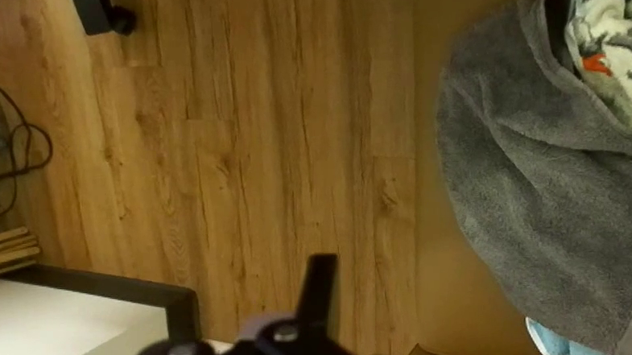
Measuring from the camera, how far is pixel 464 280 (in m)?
0.708

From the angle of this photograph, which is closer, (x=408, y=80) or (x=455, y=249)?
(x=455, y=249)

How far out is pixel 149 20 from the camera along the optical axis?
150.1cm

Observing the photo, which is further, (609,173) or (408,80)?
(408,80)

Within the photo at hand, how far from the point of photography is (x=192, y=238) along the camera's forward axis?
5.236 ft

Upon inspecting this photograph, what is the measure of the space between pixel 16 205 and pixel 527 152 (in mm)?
1746

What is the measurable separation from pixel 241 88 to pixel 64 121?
597 millimetres

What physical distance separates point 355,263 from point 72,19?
37.40 inches

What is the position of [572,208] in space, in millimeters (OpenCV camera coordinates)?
(240, 29, 527)

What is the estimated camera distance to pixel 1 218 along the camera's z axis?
1.932 meters

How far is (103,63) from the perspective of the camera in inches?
63.00

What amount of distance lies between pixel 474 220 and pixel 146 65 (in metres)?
1.136

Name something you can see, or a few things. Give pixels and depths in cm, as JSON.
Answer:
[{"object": "dark grey fabric", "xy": [556, 174], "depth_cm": 52.6}]

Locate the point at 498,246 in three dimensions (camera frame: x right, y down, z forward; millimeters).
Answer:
(188, 71, 585)

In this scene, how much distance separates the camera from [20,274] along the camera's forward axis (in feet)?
6.027

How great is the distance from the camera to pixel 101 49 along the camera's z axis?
1.592 meters

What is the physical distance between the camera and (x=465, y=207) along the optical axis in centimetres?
61.0

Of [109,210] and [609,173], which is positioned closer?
[609,173]
